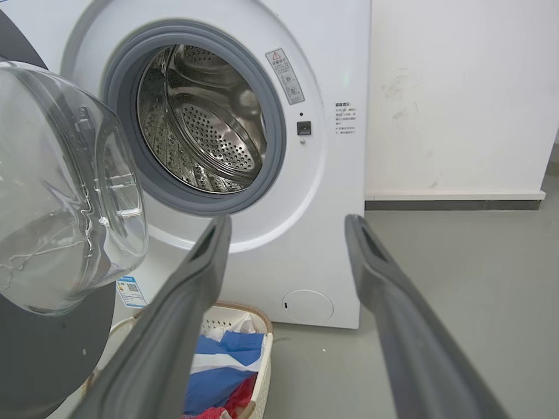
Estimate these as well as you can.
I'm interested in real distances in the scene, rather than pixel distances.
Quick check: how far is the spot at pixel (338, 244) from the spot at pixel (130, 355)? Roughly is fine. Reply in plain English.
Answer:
Just about 494 mm.
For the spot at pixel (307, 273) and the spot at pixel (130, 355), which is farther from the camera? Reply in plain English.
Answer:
I think the spot at pixel (307, 273).
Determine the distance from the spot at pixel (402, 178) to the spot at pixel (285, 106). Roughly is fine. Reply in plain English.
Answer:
Best guess: 757 mm.
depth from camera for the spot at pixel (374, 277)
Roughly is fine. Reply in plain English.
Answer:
81 mm, roughly.
